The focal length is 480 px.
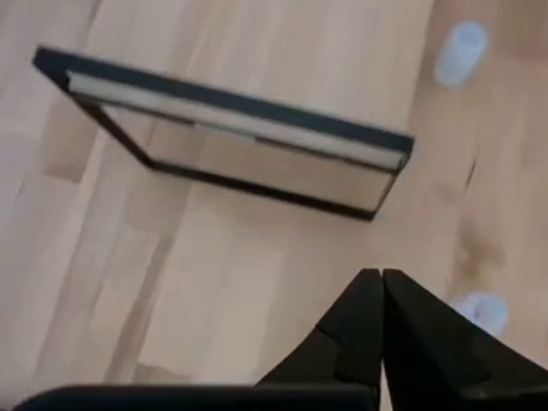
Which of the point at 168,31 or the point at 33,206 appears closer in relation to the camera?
the point at 168,31

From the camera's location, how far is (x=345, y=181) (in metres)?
0.417

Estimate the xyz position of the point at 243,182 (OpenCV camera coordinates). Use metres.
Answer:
(-0.025, -0.020, 0.422)

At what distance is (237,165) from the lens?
1.395 feet

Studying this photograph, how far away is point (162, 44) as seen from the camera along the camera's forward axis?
291mm

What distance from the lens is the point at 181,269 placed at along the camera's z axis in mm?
409

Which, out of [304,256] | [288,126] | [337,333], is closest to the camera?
[337,333]

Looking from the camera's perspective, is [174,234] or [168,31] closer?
[168,31]

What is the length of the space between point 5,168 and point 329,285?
11.67 inches

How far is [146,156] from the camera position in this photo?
416 millimetres

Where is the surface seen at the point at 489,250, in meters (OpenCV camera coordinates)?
(0.189, 0.039, 0.395)

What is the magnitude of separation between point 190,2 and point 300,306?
0.240m

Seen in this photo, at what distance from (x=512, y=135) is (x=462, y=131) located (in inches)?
1.87

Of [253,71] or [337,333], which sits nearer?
[337,333]

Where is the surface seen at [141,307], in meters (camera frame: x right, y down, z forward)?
(-0.107, 0.084, 0.405)

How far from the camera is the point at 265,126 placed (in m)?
0.255

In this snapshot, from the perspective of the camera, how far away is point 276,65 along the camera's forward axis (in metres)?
0.285

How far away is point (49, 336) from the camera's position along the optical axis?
404 millimetres

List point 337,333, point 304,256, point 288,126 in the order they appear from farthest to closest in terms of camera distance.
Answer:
point 304,256 > point 288,126 > point 337,333

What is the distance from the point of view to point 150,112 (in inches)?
10.94

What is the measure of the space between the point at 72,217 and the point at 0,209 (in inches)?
2.40

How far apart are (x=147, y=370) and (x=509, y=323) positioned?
0.989ft

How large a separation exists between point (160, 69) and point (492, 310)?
0.277 meters
